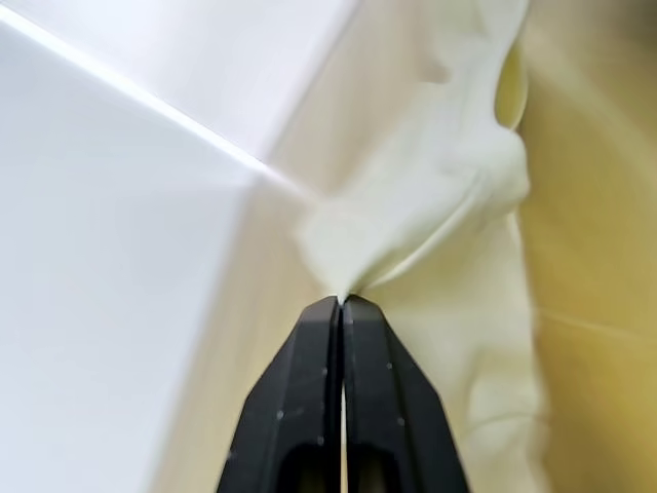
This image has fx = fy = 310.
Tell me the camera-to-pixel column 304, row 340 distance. Around 2.9 inches.
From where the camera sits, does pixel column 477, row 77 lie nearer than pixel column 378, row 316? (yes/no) No.
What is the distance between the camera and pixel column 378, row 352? It's 2.7 inches away.
